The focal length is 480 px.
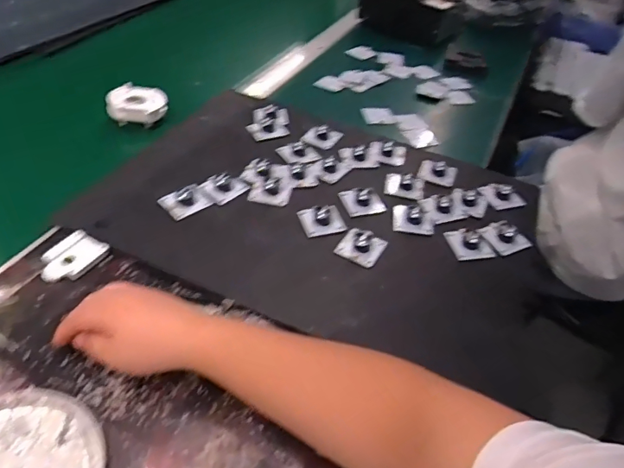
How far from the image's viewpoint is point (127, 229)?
512mm

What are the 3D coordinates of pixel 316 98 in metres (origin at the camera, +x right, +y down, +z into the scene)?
(0.008, -0.224, 0.796)

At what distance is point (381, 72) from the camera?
34.68 inches

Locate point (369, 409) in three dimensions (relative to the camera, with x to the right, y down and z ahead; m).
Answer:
(0.041, 0.127, 0.349)

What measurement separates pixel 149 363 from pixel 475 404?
0.792 feet

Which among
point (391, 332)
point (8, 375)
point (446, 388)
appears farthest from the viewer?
point (391, 332)

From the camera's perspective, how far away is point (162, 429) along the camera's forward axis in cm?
37.3

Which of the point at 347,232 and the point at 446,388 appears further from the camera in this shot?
the point at 347,232

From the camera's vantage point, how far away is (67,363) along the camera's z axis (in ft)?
1.326

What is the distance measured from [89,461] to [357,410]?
19.8 cm

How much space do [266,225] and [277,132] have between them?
18.9 cm

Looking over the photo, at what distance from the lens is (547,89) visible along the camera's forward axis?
1297 millimetres

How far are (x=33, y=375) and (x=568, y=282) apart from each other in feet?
2.795

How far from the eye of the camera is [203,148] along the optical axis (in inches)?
25.42

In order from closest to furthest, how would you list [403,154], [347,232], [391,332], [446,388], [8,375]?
[446,388]
[8,375]
[391,332]
[347,232]
[403,154]

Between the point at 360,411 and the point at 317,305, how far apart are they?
13.0 cm

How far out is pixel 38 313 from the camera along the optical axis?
431mm

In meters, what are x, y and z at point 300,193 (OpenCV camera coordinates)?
(-0.014, -0.049, 0.588)

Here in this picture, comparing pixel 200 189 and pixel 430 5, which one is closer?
pixel 200 189

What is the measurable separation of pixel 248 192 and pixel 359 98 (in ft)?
1.052

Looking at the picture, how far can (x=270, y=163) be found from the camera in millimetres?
615

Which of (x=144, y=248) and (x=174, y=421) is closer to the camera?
(x=174, y=421)

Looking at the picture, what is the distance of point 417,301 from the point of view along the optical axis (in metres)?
0.501
